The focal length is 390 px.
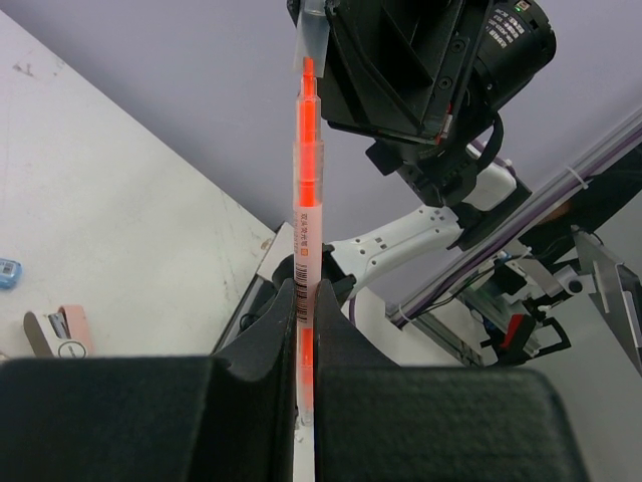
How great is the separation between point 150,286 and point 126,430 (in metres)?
0.469

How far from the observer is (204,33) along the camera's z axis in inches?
25.14

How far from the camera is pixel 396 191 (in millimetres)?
719

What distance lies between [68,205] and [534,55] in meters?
0.487

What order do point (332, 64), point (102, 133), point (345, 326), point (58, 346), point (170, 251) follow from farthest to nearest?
point (102, 133) → point (170, 251) → point (58, 346) → point (332, 64) → point (345, 326)

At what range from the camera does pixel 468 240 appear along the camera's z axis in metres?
0.541

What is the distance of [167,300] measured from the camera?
457 mm

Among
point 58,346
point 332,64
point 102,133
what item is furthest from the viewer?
point 102,133

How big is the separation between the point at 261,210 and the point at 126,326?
401mm

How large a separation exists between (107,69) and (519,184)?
0.695m

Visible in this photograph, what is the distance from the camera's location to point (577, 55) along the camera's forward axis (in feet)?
1.907

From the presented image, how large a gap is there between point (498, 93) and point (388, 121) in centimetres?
12.8

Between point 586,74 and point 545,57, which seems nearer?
point 545,57

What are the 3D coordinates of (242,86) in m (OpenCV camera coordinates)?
(-0.146, -0.270, 0.669)

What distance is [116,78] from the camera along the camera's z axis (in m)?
0.683

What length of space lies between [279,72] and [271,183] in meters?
0.194

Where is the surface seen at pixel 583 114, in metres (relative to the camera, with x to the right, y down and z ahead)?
(0.407, -0.205, 0.614)

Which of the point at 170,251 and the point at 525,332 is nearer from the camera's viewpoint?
the point at 170,251

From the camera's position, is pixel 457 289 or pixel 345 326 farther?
pixel 457 289

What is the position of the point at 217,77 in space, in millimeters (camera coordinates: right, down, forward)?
(-189, -284, 666)

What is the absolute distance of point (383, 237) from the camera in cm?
48.8

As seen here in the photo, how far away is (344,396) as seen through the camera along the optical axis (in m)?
0.033

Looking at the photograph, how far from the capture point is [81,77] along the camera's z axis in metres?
0.643
